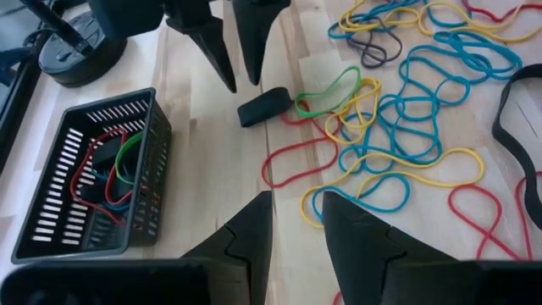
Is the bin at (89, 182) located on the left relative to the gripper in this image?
yes
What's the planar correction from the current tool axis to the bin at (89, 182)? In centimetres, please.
left 21, then down 7
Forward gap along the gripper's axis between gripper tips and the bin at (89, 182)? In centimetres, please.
16
